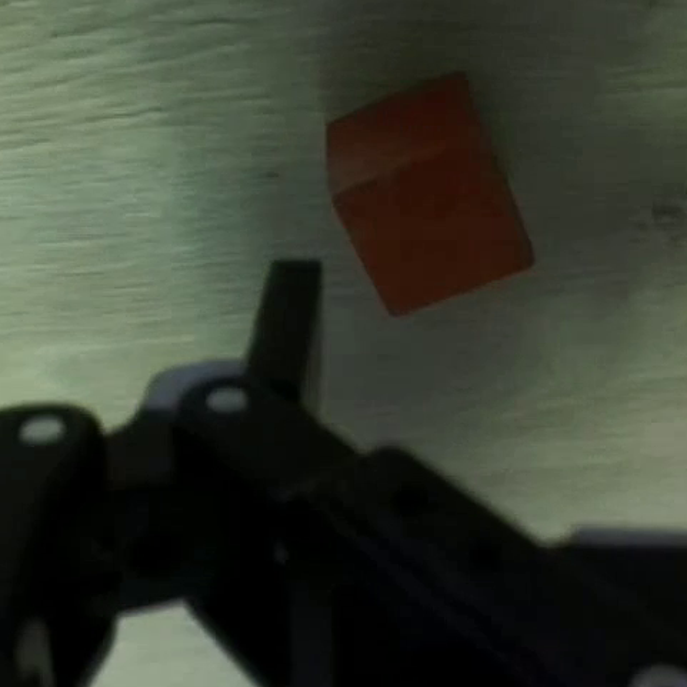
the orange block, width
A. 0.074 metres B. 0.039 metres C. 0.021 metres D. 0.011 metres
B

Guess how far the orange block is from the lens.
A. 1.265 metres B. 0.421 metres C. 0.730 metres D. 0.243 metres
D

